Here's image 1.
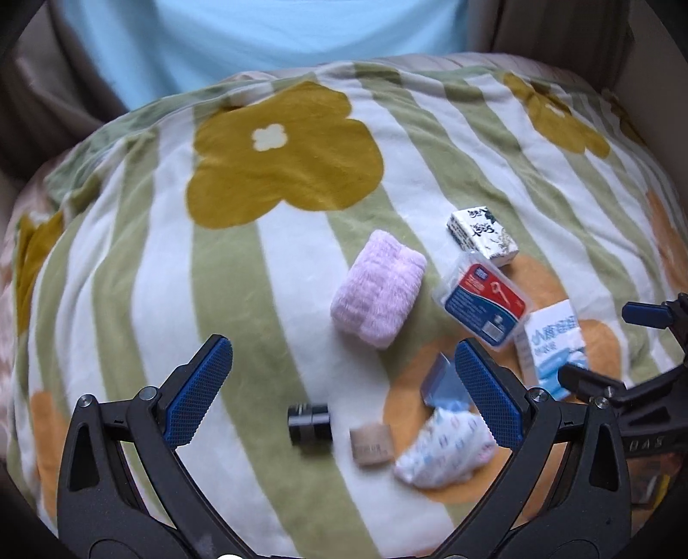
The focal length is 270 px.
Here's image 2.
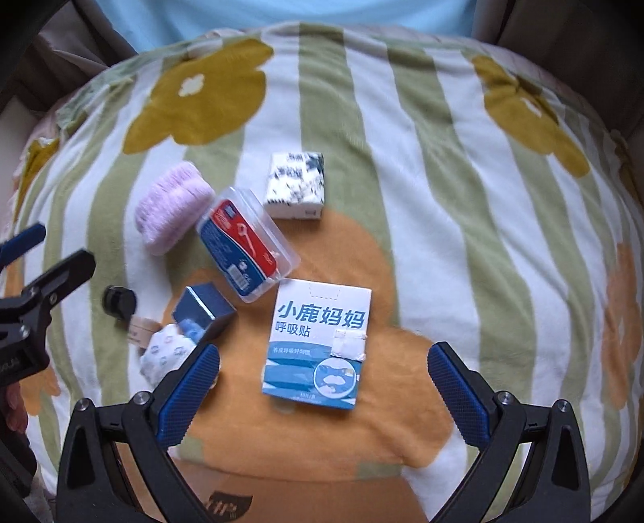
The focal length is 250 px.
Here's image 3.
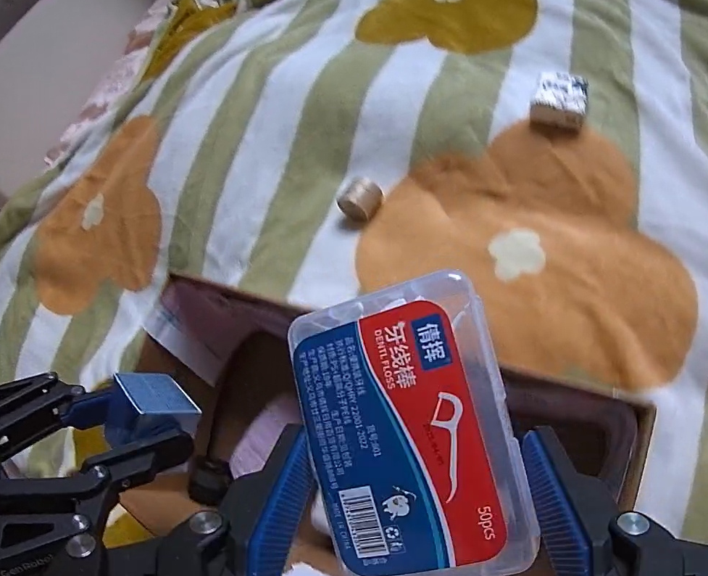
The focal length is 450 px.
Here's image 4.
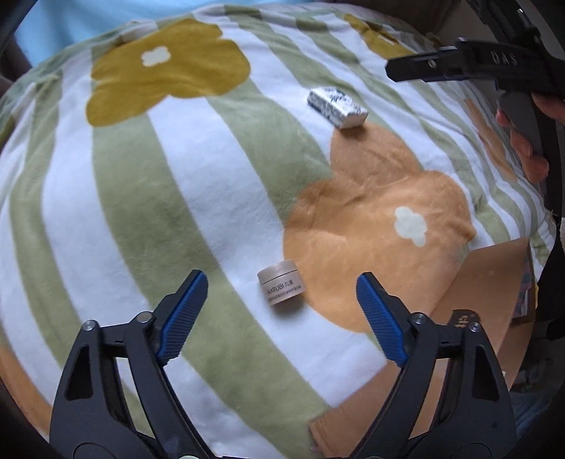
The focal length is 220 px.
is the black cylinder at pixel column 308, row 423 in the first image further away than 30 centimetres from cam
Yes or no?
No.

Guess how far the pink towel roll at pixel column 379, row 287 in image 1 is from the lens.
About 21 centimetres.

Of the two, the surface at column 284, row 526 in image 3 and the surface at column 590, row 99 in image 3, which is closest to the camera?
The surface at column 284, row 526 in image 3 sits closer.

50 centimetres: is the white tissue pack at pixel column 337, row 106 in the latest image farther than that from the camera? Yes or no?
No.

